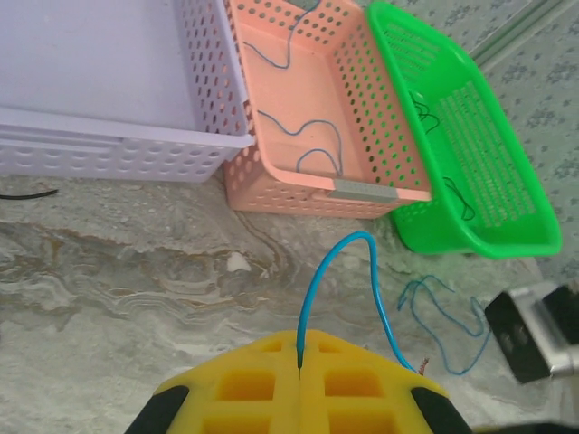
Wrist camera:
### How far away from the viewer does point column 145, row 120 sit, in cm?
Roughly 31.3 cm.

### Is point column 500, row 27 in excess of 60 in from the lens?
no

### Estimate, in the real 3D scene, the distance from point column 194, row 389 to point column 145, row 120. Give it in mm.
Around 299 mm.

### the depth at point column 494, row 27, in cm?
I'd say 72.0 cm.

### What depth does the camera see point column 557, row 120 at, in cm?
Depth: 66.7 cm.

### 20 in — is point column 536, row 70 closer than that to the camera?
no

